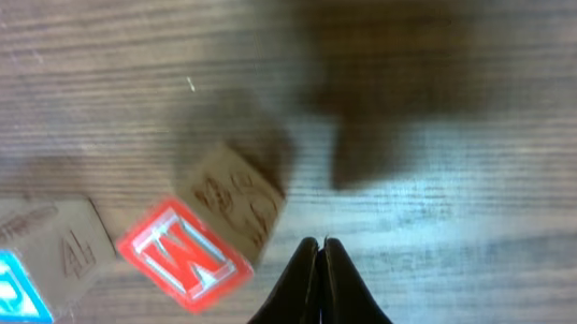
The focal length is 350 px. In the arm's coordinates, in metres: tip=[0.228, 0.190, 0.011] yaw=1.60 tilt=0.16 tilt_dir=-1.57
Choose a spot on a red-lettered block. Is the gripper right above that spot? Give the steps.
Red-lettered block: pixel (195, 244)
Spot straight below the gripper: (329, 208)
Error right in the picture ≈ -0.033 m
Error up in the picture ≈ 0.004 m
Picture right, in the arm's axes = (cos(yaw), sin(yaw)) = (cos(1.60), sin(1.60)) = (-0.029, 1.000)
Picture up, in the arm's axes = (-sin(yaw), cos(yaw)) = (-1.000, -0.029)
Move = error right × picture right + error up × picture up = -0.033 × (-0.029, 1.000) + 0.004 × (-1.000, -0.029) = (-0.003, -0.033) m
Target = tip + move = (0.228, 0.190) + (-0.003, -0.033) = (0.225, 0.157) m
Length of the move = √((-0.003)² + (-0.033)²) = 0.033 m
Lined up (within 0.02 m)? 0.033 ≥ 0.02, so no
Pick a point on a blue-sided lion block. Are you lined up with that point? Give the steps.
Blue-sided lion block: pixel (46, 252)
Spot straight below the gripper: (329, 208)
Error right in the picture ≈ -0.092 m
Error up in the picture ≈ -0.015 m
Picture right, in the arm's axes = (cos(yaw), sin(yaw)) = (cos(1.60), sin(1.60)) = (-0.029, 1.000)
Picture up, in the arm's axes = (-sin(yaw), cos(yaw)) = (-1.000, -0.029)
Move = error right × picture right + error up × picture up = -0.092 × (-0.029, 1.000) + (-0.015) × (-1.000, -0.029) = (0.018, -0.092) m
Target = tip + move = (0.228, 0.190) + (0.018, -0.092) = (0.246, 0.098) m
Length of the move = √(0.018² + (-0.092)²) = 0.094 m
Lined up (within 0.02 m)? 0.094 ≥ 0.02, so no
